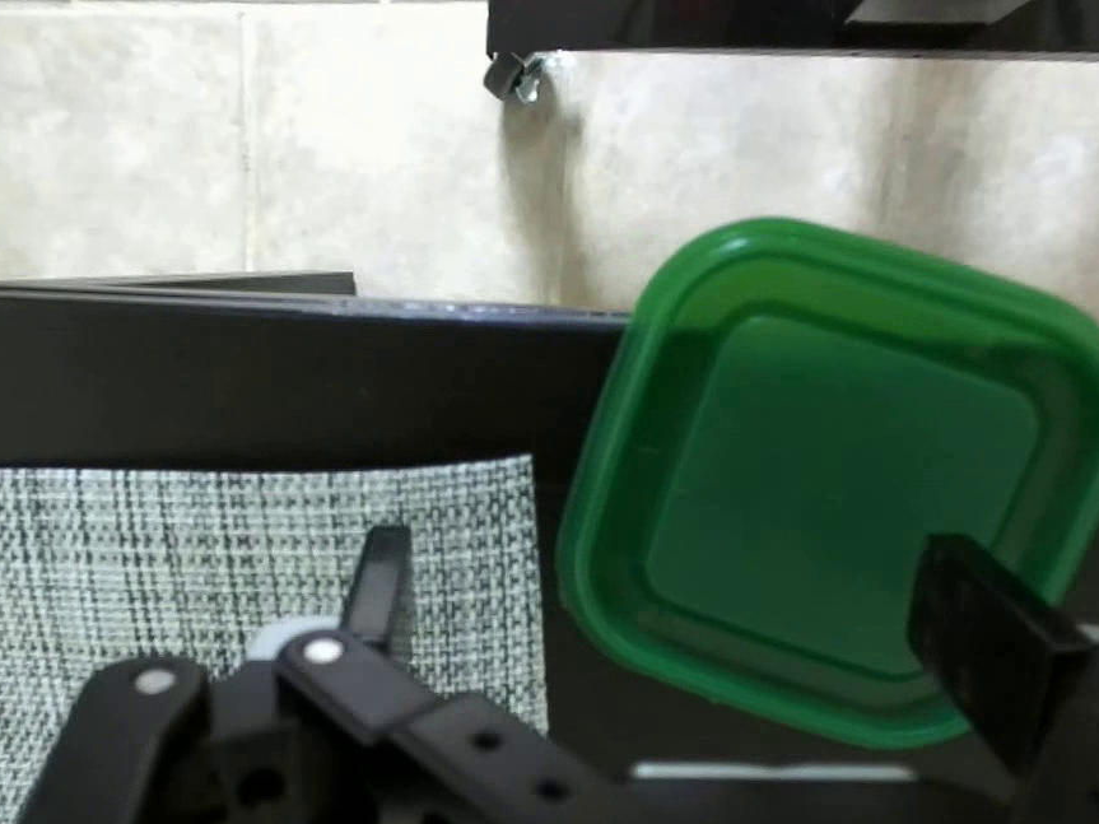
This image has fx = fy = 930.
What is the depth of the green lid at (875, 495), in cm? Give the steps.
Physical span: about 8.8 cm
Opposite edges: (601, 401), (1077, 565)
Span in pixels = sqrt((1077 - 601)^2 + (565 - 401)^2) = 503 px
Depth = focal length * physical span / span in pixels = 930 * 8.8 / 503 = 16.3 cm
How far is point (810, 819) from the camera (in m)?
0.09
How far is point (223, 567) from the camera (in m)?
0.19
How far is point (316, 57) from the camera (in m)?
0.88
